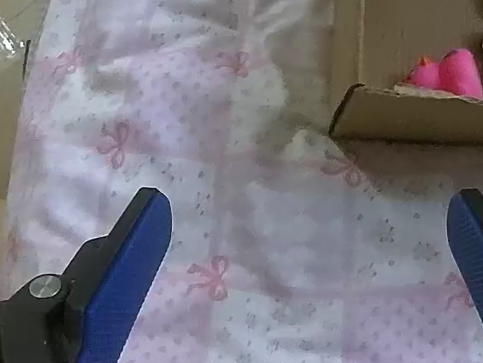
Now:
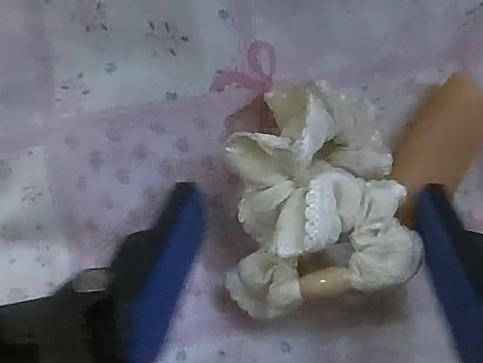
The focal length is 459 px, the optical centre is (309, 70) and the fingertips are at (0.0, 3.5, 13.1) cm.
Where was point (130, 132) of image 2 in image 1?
[396, 300]
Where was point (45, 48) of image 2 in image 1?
[352, 245]
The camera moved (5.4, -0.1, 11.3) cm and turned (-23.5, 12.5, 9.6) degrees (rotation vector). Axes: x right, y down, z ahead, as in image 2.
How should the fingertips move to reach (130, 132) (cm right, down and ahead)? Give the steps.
Same point in image 1: (396, 300)
Lens distortion: too large to triangulate
Depth ≈ 11.7 cm
Right of the camera ≈ -4.8 cm
Down from the camera ≈ 1.7 cm
From the fingertips = (right, down, depth) − fingertips = (-4.8, 1.7, 11.7) − (0.0, 3.5, 13.1) = (-4.8, -1.8, -1.4) cm
If I closed now, would that point be between the fingertips? no
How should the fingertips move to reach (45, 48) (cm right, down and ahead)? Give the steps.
Same point in image 1: (352, 245)
Lens distortion: too large to triangulate
Depth ≈ 11.4 cm
Right of the camera ≈ -7.4 cm
Down from the camera ≈ -0.6 cm
From the fingertips = (right, down, depth) − fingertips = (-7.4, -0.6, 11.4) − (0.0, 3.5, 13.1) = (-7.4, -4.1, -1.7) cm
If I closed now, would that point be between the fingertips? no
